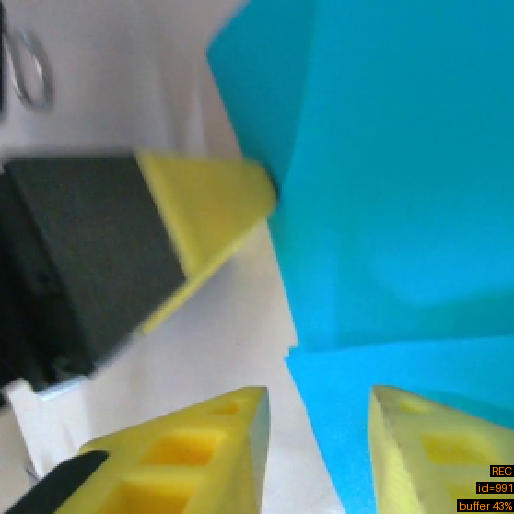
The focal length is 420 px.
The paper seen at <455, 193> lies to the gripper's right.
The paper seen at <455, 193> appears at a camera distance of 0.097 m.
